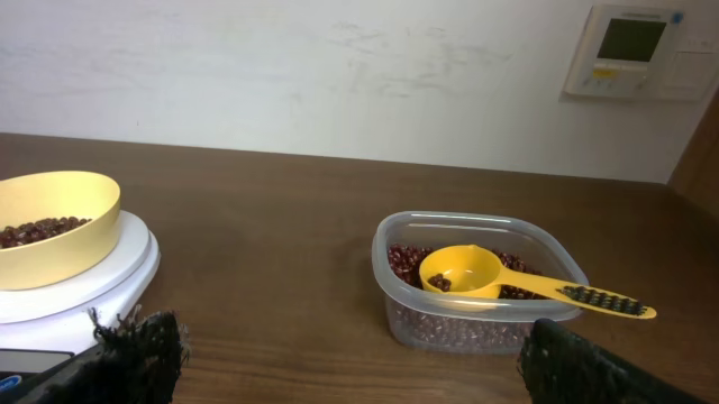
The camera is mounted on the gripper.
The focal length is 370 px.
- the pale-yellow bowl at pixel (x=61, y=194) side relative to gripper (left/right): left
- distance, fingertips to the yellow scoop (meters): 0.240
- the container at pixel (x=445, y=323) distance from fingertips (meters): 0.188
